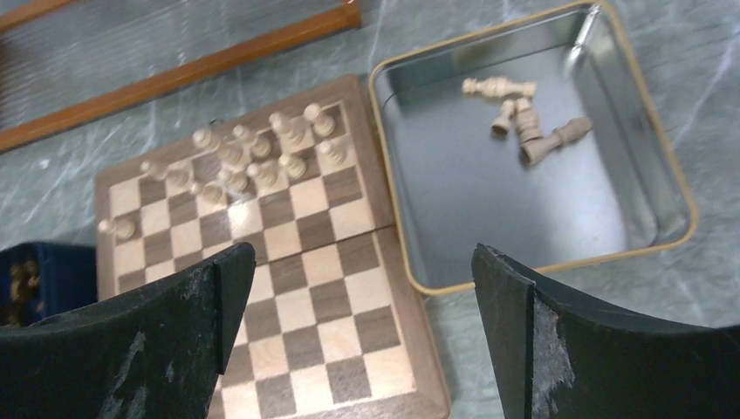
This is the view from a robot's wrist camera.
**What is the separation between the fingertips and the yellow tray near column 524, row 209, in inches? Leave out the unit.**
7.7

